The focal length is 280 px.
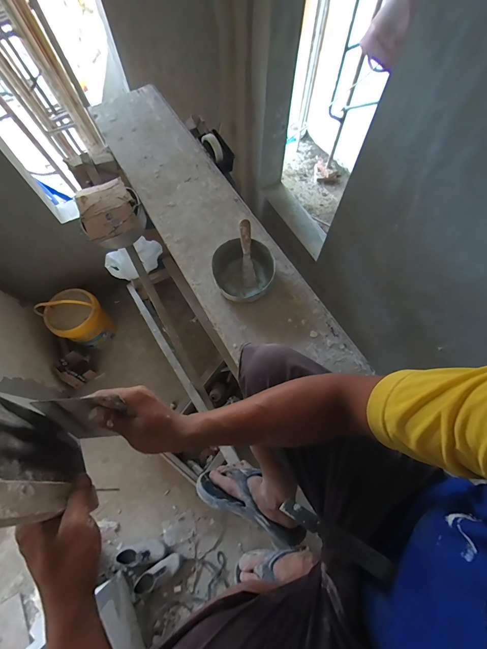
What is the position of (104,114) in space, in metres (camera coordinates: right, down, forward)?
(-0.518, -0.783, 1.053)

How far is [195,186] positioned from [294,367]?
718 mm

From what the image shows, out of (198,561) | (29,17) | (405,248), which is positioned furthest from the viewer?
(198,561)

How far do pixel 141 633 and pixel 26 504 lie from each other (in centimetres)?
185.8

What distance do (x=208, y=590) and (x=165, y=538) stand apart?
13.50 inches

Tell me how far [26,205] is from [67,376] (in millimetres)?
1019

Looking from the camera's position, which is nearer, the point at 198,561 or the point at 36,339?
the point at 198,561

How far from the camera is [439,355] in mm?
1040

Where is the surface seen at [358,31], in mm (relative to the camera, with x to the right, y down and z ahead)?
(756, -1927, 1855)

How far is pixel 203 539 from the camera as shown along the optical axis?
5.303ft

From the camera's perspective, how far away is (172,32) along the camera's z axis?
1.221 meters

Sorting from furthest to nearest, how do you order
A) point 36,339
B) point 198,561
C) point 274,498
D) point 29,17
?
point 36,339, point 198,561, point 29,17, point 274,498

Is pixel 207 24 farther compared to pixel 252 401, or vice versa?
pixel 207 24

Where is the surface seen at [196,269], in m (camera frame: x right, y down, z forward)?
(-0.128, -0.150, 0.777)

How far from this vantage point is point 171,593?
1.521 meters

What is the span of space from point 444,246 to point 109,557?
2.173 metres

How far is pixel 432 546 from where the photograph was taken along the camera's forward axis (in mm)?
280

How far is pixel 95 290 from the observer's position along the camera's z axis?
6.472 ft

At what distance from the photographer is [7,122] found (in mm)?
1825

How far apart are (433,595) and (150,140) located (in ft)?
4.093

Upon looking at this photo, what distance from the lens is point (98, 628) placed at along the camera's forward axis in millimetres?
258

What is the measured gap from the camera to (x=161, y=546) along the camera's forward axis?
62.76 inches

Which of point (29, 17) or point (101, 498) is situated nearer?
point (29, 17)
